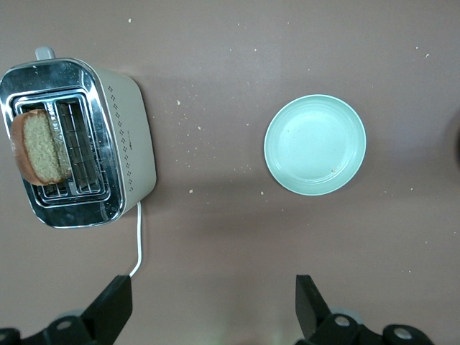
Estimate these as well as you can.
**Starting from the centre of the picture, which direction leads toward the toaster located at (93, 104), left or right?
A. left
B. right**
A.

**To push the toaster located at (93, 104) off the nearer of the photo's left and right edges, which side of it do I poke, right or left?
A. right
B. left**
A.

